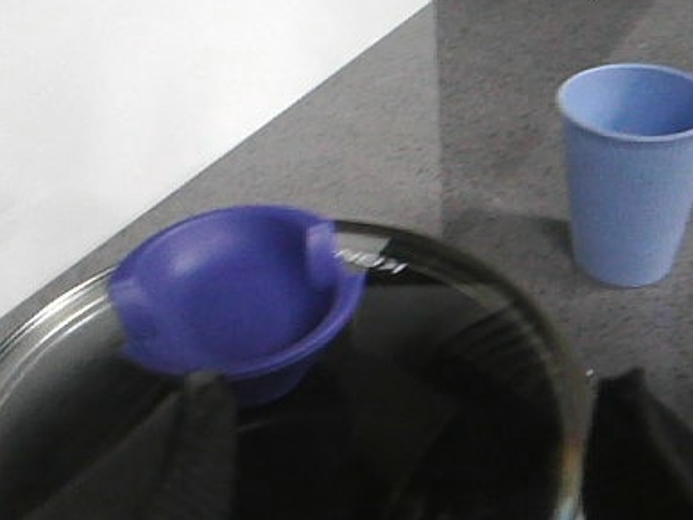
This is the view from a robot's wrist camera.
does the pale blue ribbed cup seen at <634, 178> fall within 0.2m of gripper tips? No.
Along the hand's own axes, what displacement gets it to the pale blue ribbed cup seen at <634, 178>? Right: 0.115m, down: 0.080m and forward: 0.319m.
